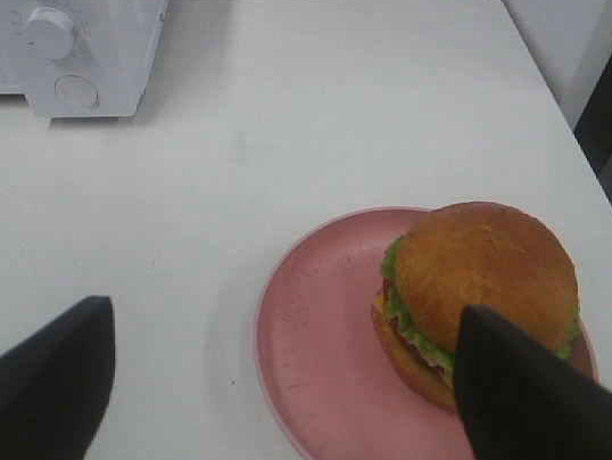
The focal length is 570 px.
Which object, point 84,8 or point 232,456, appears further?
point 84,8

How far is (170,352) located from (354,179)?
203mm

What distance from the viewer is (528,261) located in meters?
0.294

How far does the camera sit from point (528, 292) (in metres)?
0.288

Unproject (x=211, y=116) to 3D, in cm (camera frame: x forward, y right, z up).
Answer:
(53.1, -9.0, 10.7)

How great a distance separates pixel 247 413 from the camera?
1.159ft

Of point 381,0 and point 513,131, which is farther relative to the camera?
point 381,0

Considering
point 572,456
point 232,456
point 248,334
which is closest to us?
point 572,456

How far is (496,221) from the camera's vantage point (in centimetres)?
30.8

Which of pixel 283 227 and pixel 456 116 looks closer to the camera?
pixel 283 227

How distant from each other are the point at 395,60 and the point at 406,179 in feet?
0.553

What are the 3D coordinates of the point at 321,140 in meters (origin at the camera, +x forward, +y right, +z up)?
(0.507, 0.014, 0.080)

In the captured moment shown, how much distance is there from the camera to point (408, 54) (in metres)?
0.587

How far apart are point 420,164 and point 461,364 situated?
0.371 meters

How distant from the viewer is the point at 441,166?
1.587ft

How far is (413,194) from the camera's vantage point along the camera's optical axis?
46.5 cm

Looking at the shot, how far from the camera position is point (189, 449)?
341 millimetres

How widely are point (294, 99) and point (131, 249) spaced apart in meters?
0.217

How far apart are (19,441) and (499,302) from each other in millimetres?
250

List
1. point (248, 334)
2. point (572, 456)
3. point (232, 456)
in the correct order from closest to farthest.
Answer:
point (572, 456), point (232, 456), point (248, 334)

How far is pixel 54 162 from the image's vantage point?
0.498 m

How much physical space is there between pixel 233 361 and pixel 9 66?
0.308 meters

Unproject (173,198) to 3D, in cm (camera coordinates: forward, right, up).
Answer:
(46.8, -11.0, 2.6)
